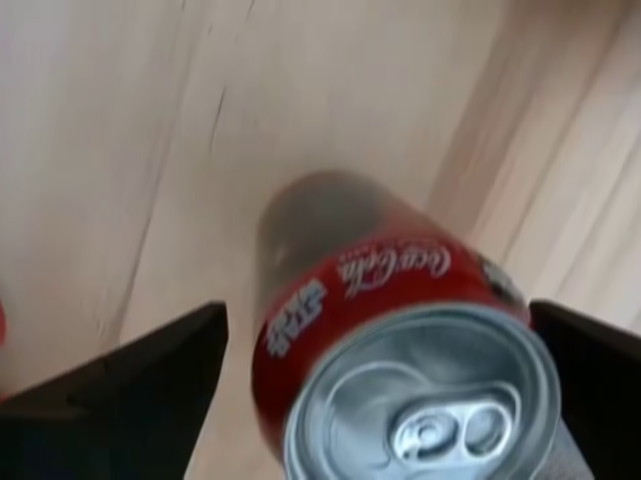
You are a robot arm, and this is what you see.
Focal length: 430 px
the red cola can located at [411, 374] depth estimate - 8.3 cm
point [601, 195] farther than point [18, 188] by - 3.7 cm
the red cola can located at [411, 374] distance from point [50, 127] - 16.2 cm
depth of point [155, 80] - 16.8 cm
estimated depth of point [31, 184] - 17.3 cm
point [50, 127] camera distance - 16.8 cm
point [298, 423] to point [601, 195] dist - 20.2 cm
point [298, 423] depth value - 8.3 cm
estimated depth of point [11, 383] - 19.5 cm
